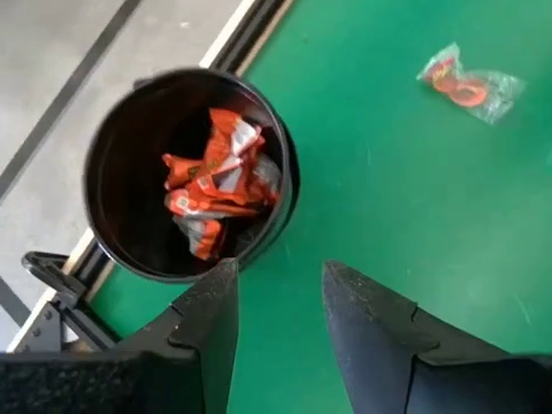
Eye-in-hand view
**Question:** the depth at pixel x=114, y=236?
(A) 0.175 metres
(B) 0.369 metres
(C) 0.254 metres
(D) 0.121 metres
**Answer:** C

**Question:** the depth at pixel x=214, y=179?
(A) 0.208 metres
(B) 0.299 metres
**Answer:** B

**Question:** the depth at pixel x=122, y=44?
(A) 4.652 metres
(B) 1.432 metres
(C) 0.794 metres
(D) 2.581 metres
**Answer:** B

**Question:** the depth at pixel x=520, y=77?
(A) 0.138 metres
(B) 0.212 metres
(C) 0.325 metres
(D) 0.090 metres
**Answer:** C

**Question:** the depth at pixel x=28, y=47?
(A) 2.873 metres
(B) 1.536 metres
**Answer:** B

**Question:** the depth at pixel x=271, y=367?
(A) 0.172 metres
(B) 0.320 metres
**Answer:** B

